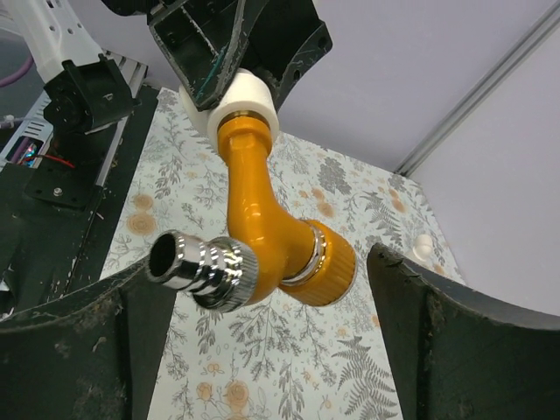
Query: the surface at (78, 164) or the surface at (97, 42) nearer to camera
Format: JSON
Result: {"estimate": "surface at (78, 164)"}
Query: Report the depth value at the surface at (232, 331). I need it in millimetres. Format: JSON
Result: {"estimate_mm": 438}
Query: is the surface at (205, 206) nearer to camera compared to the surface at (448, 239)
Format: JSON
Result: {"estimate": true}
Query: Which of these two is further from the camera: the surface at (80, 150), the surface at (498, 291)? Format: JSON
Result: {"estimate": "surface at (498, 291)"}
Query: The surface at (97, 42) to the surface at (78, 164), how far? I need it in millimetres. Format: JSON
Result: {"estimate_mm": 350}
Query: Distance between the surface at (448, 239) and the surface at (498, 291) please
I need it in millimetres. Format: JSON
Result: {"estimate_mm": 181}
